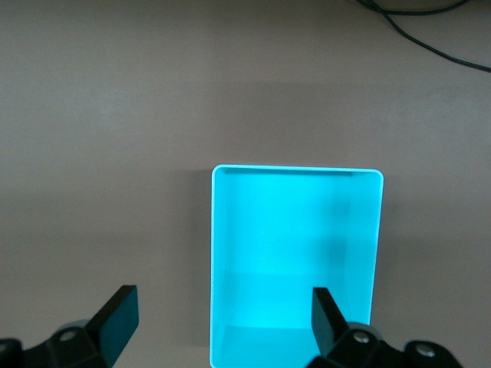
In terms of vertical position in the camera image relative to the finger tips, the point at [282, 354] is further down.
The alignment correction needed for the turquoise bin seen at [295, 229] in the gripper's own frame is 10.0 centimeters right and 6.1 centimeters down.
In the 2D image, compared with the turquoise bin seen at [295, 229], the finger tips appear lower.
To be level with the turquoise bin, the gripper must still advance 35.6 centimeters.
